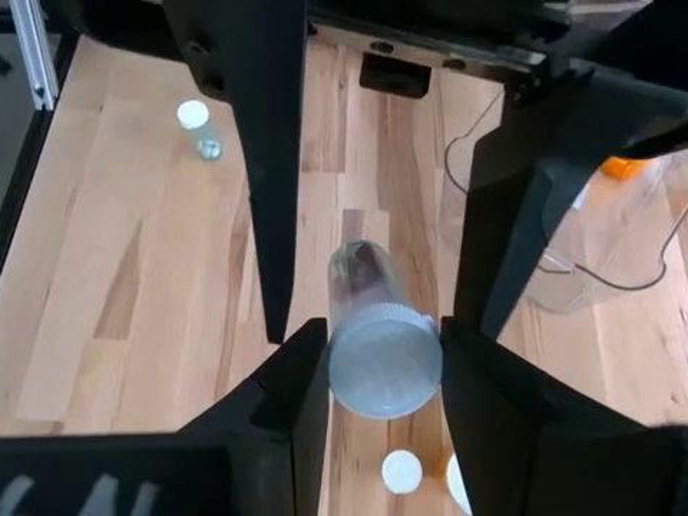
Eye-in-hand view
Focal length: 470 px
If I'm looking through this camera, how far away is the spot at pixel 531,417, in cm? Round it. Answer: The depth is 6 centimetres.
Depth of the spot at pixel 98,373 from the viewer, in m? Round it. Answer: Close to 0.39 metres.
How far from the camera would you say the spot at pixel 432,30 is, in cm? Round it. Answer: About 11 centimetres.
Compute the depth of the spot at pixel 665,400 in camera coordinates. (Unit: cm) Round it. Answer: Depth: 37 centimetres.
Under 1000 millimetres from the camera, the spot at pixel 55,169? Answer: Yes
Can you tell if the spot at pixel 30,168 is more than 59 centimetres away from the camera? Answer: No
